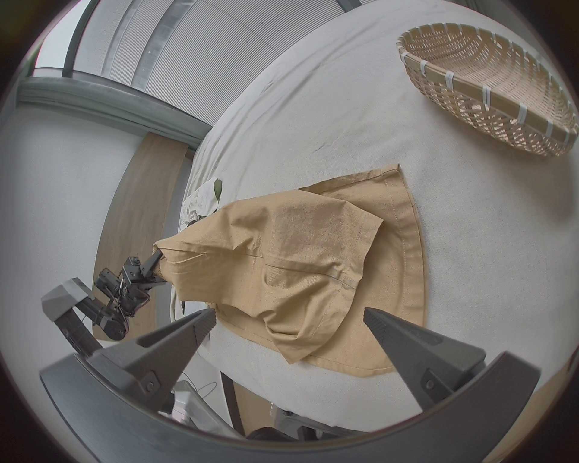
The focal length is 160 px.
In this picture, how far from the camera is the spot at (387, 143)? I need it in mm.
About 171 mm

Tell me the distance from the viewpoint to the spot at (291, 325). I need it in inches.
About 7 in

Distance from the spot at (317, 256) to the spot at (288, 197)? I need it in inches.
About 3 in

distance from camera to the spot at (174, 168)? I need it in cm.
About 100 cm

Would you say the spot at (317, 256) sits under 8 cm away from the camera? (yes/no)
No

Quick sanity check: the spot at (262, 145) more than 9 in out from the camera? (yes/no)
Yes

